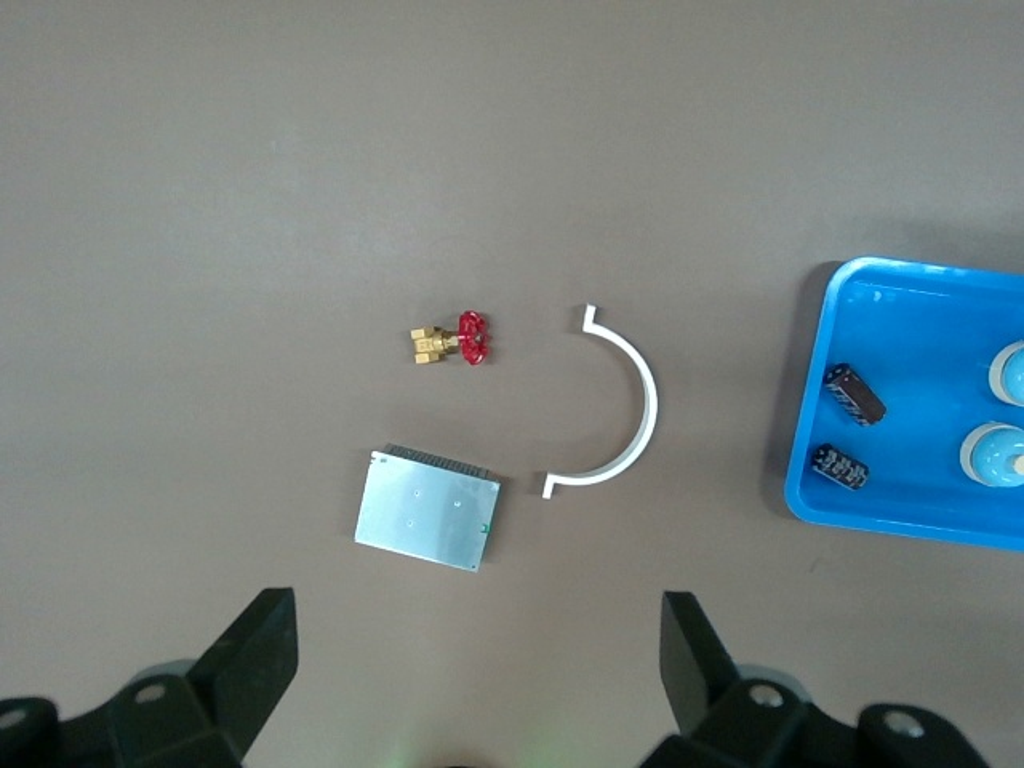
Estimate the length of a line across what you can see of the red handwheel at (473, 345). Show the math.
Real size ≈ 5.0 cm
Edges: (473, 311), (473, 364)
Apparent size = 364 − 311 = 53 px
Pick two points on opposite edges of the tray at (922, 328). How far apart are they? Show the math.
Real size ≈ 26.1 cm
Edges: (902, 533), (937, 267)
Apparent size = √((937 − 902)² + (533 − 267)²) = 268 px
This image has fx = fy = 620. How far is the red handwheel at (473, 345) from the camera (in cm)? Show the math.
Depth = focal length × real size ÷ apparent size = 620 × 5.0 ÷ 53 = 58.5 cm
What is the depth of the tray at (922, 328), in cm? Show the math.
Depth = focal length × real size ÷ apparent size = 620 × 26.1 ÷ 268 = 60.4 cm
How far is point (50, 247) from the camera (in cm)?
62.3
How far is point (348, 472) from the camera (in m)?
0.653
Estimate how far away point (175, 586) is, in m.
0.681
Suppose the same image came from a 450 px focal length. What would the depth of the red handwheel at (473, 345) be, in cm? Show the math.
Depth = focal length × real size ÷ apparent size = 450 × 5.0 ÷ 53 = 42.5 cm
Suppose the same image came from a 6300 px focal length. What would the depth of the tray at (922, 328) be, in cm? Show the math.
Depth = focal length × real size ÷ apparent size = 6300 × 26.1 ÷ 268 = 613.5 cm
